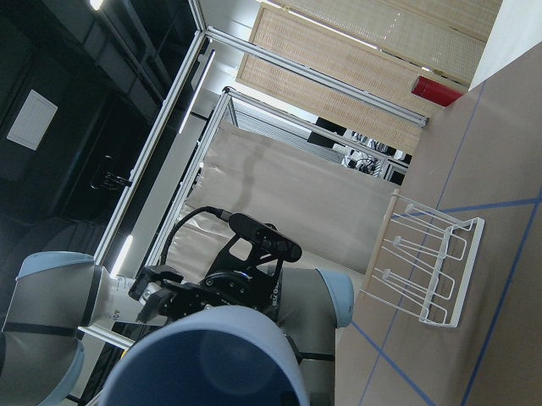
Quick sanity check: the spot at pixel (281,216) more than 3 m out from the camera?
no
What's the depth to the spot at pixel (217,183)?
~2.06 m
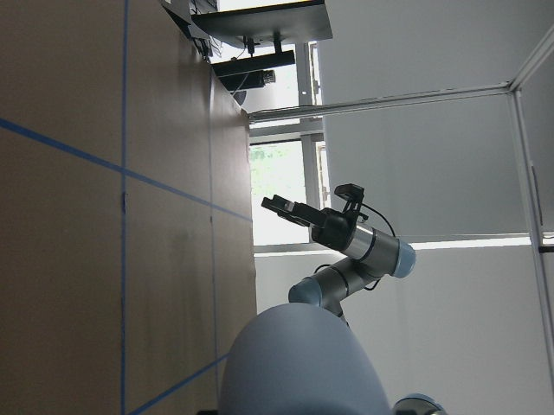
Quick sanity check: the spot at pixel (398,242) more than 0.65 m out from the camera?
yes
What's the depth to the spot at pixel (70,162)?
~0.56 m
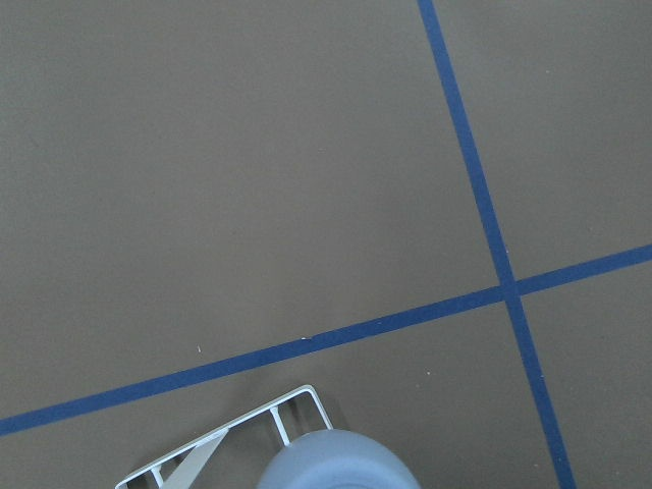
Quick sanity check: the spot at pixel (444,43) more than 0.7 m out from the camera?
no
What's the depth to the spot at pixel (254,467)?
~0.30 m
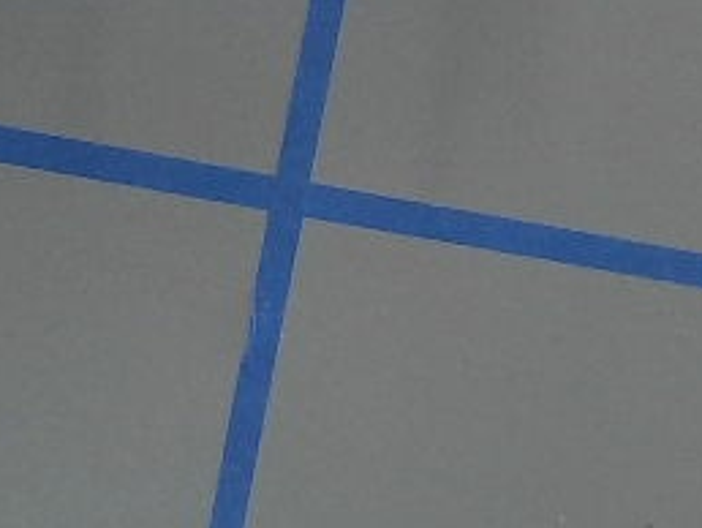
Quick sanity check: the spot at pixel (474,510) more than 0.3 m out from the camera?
yes
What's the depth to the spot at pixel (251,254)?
~0.36 m
